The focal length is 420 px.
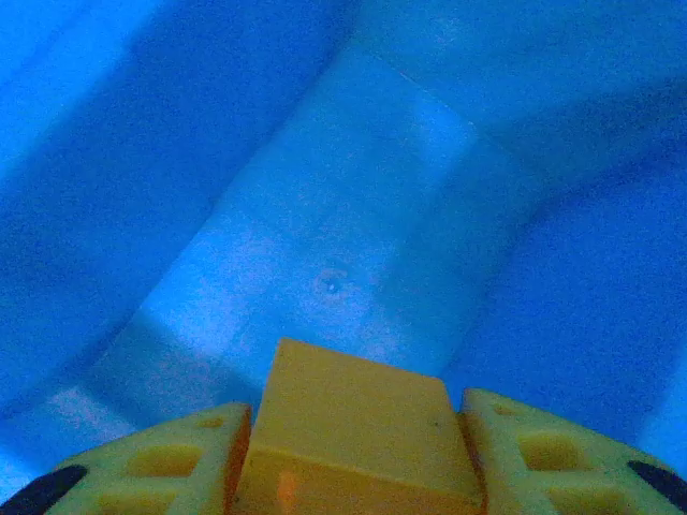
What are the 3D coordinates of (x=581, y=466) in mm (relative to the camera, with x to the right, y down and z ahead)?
(38, 33, 67)

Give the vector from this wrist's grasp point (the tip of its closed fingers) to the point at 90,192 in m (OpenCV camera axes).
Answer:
(-0.061, -0.051, 0.004)

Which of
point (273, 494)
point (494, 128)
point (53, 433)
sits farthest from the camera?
point (494, 128)

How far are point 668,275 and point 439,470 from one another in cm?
9.4

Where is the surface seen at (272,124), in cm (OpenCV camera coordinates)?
(-3.2, -5.9, 18.2)

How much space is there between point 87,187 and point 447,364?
0.514 feet

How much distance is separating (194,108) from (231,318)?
93mm

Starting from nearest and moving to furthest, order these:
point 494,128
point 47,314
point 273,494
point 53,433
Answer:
1. point 273,494
2. point 47,314
3. point 53,433
4. point 494,128

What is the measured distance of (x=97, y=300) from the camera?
135 mm

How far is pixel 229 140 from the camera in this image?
0.15 metres

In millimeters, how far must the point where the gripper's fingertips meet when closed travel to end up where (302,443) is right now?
28

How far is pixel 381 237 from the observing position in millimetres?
197

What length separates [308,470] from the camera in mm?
65

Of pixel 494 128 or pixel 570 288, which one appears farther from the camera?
pixel 494 128

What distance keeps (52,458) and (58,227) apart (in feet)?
0.26

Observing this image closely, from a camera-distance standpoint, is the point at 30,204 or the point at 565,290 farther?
the point at 565,290

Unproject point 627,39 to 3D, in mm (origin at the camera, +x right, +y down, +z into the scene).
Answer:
(92, -73, 135)

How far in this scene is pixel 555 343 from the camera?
142 millimetres

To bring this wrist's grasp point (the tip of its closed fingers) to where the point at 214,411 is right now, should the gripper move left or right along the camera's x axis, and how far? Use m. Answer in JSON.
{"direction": "left", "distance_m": 0.027}

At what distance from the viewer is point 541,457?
0.234 ft

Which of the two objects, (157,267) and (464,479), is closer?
(464,479)

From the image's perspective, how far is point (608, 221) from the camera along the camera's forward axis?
15.7 cm

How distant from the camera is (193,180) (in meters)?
0.15

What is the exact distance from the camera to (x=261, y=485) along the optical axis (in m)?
0.07

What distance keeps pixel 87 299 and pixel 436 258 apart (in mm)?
142

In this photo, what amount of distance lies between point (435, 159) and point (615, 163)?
0.08 meters

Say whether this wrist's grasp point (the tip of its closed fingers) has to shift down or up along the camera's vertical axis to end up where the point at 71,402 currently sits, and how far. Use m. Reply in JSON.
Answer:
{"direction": "down", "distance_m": 0.020}
